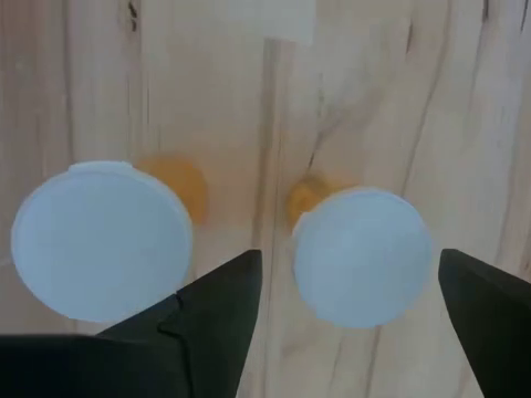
* **fingertips → the bottle at 362,271:** 0.4 cm
